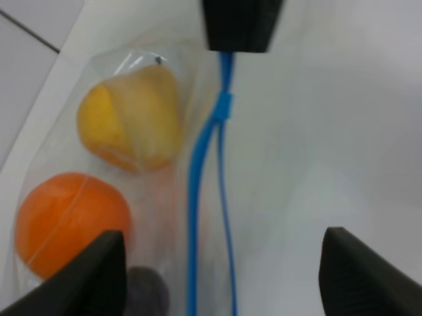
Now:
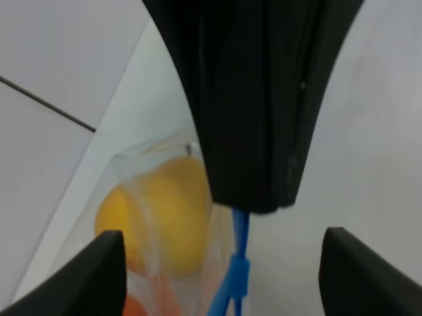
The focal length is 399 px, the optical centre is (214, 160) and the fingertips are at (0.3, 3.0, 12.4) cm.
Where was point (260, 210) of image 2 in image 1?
[245, 49]
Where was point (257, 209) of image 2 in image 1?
[242, 47]
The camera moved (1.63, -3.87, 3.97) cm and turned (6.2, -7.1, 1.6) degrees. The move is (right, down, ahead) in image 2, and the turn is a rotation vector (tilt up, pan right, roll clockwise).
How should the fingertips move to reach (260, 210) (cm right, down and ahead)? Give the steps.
Same point in image 1: (245, 49)
Lens distortion: small
Corrected for the turn = (245, 49) rotated by (-6.2, 7.1, -1.6) degrees = (292, 91)
Shift in y = 91 − 210 = -119 px
Pixels from centre = 91 − 160 = -69 px
Depth = (focal length × move down − pixels from centre × move ahead) ÷ shift = (399 × (-3.87) − (-69) × 3.97) ÷ (-119) = (-1544.13 − (-273.93)) ÷ (-119) = -1270.2 ÷ (-119) = 10.7 cm
Right of the camera = (x − centre x) × depth ÷ focal length = (260 − 214) × 10.7 ÷ 399 = 1.2 cm
Down from the camera = (y − centre y) × depth ÷ focal length = (210 − 160) × 10.7 ÷ 399 = 1.3 cm
From the fingertips = (right, down, depth) − fingertips = (1.2, 1.3, 10.7) − (0.3, 3.0, 12.4) = (0.9, -1.7, -1.7) cm
Would the fingertips close on that exact spot? no
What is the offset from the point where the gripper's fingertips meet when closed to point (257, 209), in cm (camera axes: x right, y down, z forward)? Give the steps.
Same point in image 1: (242, 47)
Lens distortion: small
Corrected for the turn = (242, 47) rotated by (-6.2, 7.1, -1.6) degrees = (289, 90)
Shift in y = 90 − 209 = -119 px
Pixels from centre = 90 − 160 = -70 px
Depth = (focal length × move down − pixels from centre × move ahead) ÷ shift = (399 × (-3.87) − (-70) × 3.97) ÷ (-119) = (-1544.13 − (-277.9)) ÷ (-119) = -1266.23 ÷ (-119) = 10.6 cm
Right of the camera = (x − centre x) × depth ÷ focal length = (257 − 214) × 10.6 ÷ 399 = 1.1 cm
Down from the camera = (y − centre y) × depth ÷ focal length = (209 − 160) × 10.6 ÷ 399 = 1.3 cm
From the fingertips = (right, down, depth) − fingertips = (1.1, 1.3, 10.6) − (0.3, 3.0, 12.4) = (0.8, -1.7, -1.8) cm
Would the fingertips close on that exact spot? no
